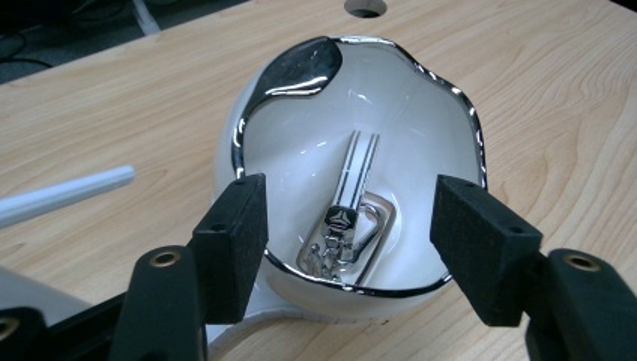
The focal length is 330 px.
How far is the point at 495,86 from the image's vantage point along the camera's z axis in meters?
0.305

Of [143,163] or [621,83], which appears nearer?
[143,163]

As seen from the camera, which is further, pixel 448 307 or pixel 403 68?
pixel 448 307

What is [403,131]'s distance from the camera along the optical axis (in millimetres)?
195

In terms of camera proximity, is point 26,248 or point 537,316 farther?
point 26,248

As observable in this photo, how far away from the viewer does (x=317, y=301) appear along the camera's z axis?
0.127m

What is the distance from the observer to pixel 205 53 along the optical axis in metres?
0.322

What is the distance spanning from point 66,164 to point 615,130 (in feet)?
1.470

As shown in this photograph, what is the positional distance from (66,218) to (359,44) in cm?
22.4

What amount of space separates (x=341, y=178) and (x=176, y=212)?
0.124 metres

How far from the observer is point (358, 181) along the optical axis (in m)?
0.178

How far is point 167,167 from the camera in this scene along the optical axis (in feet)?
0.812

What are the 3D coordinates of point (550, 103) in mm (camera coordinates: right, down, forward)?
(210, -71, 293)

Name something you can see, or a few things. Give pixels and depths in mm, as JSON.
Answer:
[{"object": "silver metal key clip", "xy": [349, 226], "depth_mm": 164}, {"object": "white silver-rimmed ceramic bowl", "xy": [301, 148], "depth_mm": 191}]

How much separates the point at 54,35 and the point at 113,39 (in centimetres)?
24.9

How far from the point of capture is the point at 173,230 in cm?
22.0

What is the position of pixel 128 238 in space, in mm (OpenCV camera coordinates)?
(-127, 38, 216)

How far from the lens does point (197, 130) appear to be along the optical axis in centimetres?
26.8
